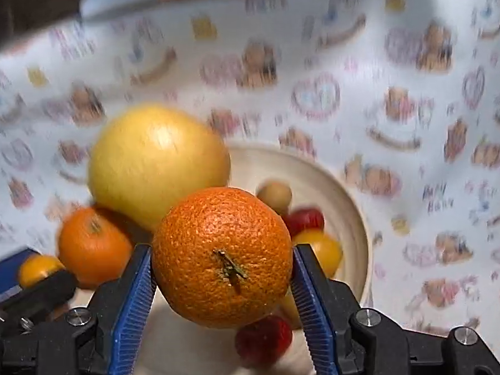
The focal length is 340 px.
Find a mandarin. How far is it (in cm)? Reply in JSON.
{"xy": [221, 251], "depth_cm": 10.1}
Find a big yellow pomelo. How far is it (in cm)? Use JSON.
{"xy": [153, 156], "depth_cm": 17.8}
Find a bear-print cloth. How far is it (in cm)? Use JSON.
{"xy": [403, 75], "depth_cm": 21.0}
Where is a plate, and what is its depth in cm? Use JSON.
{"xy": [187, 371], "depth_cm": 15.3}
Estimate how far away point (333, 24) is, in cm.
20.5
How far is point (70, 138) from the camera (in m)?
0.262
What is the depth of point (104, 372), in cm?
6.3
